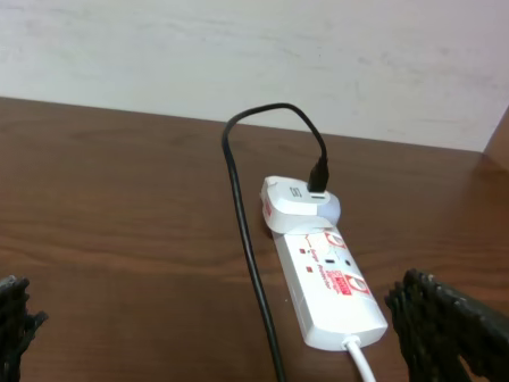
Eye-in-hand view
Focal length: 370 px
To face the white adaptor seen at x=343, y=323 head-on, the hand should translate 0.103 m to the right and 0.140 m down.
